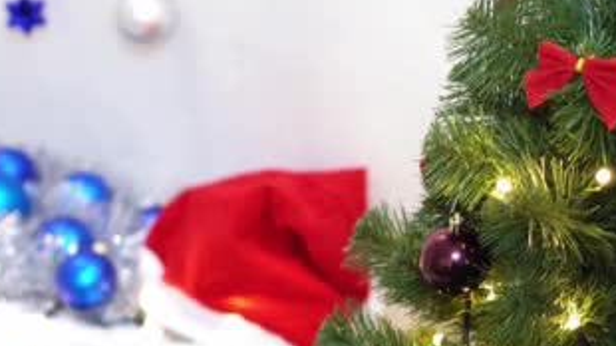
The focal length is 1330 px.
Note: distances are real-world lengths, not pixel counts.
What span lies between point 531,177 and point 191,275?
699 millimetres

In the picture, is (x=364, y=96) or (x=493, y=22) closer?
(x=493, y=22)

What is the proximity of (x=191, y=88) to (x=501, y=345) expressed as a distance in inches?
33.8

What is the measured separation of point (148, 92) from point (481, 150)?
910mm

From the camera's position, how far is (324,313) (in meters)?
1.61

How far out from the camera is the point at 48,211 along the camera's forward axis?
1.82 meters

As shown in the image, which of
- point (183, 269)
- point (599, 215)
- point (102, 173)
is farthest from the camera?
point (102, 173)

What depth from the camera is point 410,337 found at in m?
1.12

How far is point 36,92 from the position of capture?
1962 millimetres

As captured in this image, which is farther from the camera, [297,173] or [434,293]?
[297,173]

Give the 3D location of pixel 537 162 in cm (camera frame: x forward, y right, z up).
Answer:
(98, 17, 1)

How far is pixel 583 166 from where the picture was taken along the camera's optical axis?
38.3 inches

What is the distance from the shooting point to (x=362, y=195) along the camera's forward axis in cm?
164

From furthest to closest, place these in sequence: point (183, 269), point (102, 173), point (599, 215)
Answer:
1. point (102, 173)
2. point (183, 269)
3. point (599, 215)

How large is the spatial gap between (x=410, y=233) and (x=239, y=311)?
1.64ft

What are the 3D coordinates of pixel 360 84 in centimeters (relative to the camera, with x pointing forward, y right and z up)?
(163, 6, 11)

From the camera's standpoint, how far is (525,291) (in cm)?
100

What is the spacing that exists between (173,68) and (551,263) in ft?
2.98

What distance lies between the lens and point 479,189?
3.28ft

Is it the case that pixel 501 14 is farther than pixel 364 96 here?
No

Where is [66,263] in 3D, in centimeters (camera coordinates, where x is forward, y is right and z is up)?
(167, -30, -11)

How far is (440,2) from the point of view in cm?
153

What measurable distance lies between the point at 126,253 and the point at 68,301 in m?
0.10
